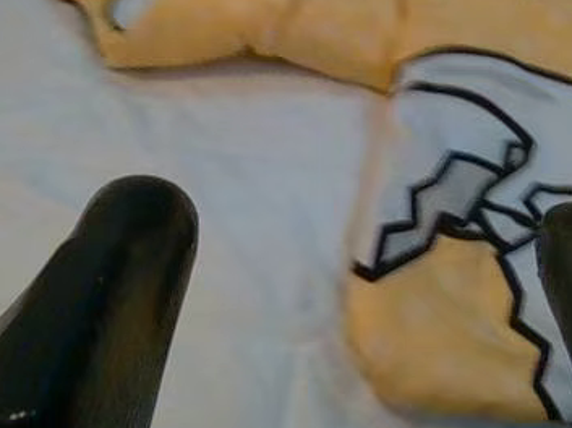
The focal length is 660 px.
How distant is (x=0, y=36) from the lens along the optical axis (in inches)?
20.98

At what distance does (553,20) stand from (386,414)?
247mm

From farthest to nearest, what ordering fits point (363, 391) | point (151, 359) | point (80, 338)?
point (363, 391)
point (151, 359)
point (80, 338)

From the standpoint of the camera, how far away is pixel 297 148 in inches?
15.12

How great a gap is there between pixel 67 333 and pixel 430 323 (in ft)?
0.790

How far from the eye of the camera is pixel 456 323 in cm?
29.0

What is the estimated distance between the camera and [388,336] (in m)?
0.287

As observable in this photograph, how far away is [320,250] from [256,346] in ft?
0.192

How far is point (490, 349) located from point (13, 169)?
28.3cm

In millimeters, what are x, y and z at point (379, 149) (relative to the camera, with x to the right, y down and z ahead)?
(49, -33, 344)

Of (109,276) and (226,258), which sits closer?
(109,276)

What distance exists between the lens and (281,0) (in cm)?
42.1

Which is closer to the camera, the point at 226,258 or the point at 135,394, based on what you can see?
the point at 135,394

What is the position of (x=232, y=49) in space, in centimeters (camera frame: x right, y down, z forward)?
(-3.6, -10.9, 43.6)

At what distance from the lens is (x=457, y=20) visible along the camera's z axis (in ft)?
1.263

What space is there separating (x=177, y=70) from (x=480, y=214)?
9.64 inches

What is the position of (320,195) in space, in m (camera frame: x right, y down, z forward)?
(0.018, -0.010, 0.354)

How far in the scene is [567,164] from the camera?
333 millimetres

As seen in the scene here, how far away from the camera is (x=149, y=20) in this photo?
45.4 centimetres

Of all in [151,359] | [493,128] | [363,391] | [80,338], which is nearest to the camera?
[80,338]

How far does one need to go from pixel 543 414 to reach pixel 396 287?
81 millimetres

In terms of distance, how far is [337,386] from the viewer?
29.1 cm

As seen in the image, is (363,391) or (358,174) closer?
(363,391)
